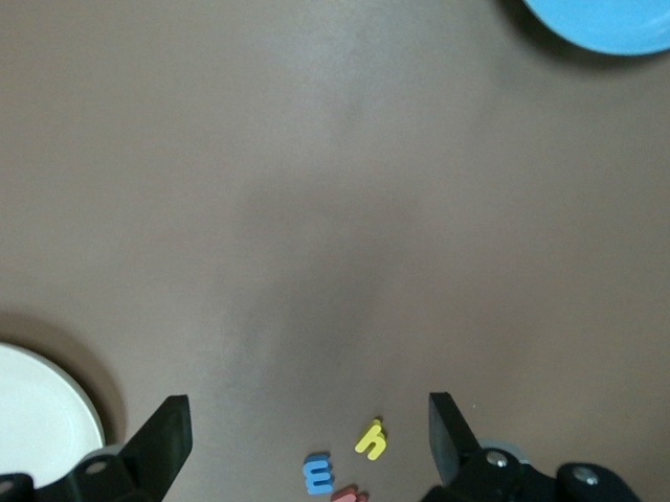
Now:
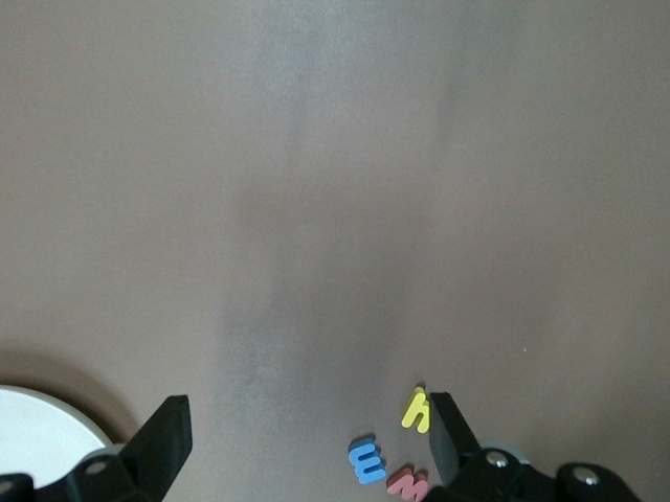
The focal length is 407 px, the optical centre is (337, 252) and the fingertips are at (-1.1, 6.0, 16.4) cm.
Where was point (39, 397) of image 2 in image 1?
[40, 361]
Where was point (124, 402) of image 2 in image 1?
[116, 380]
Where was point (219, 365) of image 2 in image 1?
[208, 364]
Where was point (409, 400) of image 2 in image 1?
[366, 429]
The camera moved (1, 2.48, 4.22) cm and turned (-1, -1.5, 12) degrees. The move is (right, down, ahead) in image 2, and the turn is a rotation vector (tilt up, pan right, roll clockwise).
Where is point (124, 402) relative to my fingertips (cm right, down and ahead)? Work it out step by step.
Same point in image 1: (116, 380)
Lens distortion: small
Without the rotation = (116, 380) rotated by (1, 1.5, -12) degrees = (161, 412)
Disparity in x = 161 - 124 = 37 px
Pixels from centre = 161 - 337 = -176 px
Depth = (focal length · move right - pixels from centre · move ahead) / disparity = (407 · 1 - (-176) · 4.22) / 37 = (407 - (-742.72)) / 37 = 1149.72 / 37 = 31.1 cm
Right of the camera ≈ -16.5 cm
Down from the camera ≈ 11.6 cm
From the fingertips = (right, down, depth) - fingertips = (-16.5, 11.6, 31.1) - (-1.1, 6.0, 16.4) = (-15.4, 5.6, 14.7) cm
Would closing now pinch that exact spot? no
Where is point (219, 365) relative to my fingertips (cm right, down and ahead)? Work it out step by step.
Same point in image 1: (208, 364)
Lens distortion: small
Without the rotation = (208, 364) rotated by (1, 1.5, -12) degrees = (245, 379)
Disparity in x = 245 - 219 = 26 px
Pixels from centre = 245 - 337 = -92 px
Depth = (focal length · move right - pixels from centre · move ahead) / disparity = (407 · 1 - (-92) · 4.22) / 26 = (407 - (-388.24)) / 26 = 795.24 / 26 = 30.6 cm
Right of the camera = (x - centre x) · depth / focal length = (219 - 337) · 30.6 / 407 = -8.9 cm
Down from the camera = (y - centre y) · depth / focal length = (365 - 252) · 30.6 / 407 = 8.5 cm
From the fingertips = (right, down, depth) - fingertips = (-8.9, 8.5, 30.6) - (-1.1, 6.0, 16.4) = (-7.8, 2.5, 14.2) cm
Would closing now pinch that exact spot? no
